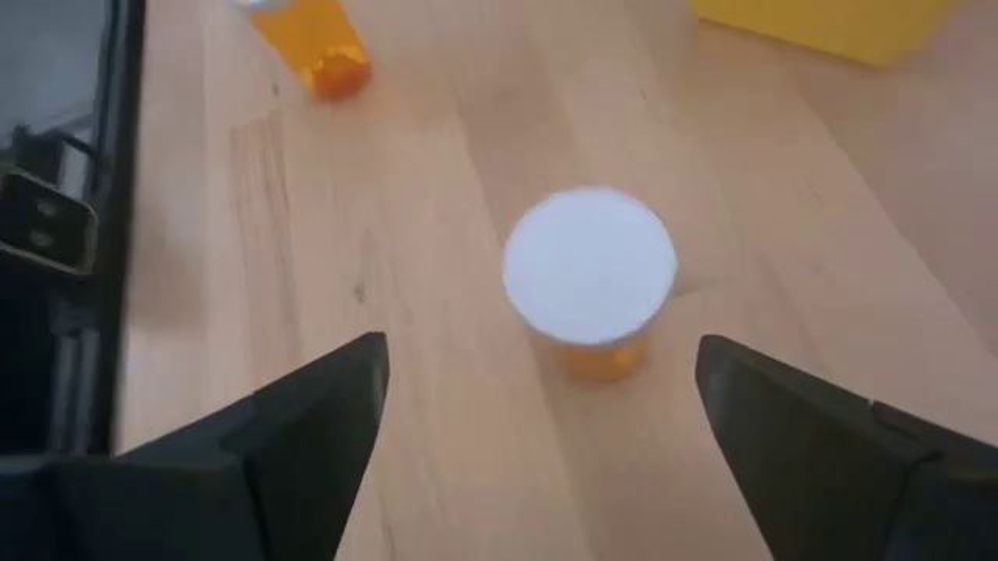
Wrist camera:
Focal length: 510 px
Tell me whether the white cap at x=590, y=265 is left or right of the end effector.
Right
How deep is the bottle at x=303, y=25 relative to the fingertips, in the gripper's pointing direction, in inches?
6 in
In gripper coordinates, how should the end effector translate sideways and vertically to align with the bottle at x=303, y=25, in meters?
Left 0.10 m / up 0.08 m
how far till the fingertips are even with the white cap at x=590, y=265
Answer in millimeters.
35 mm
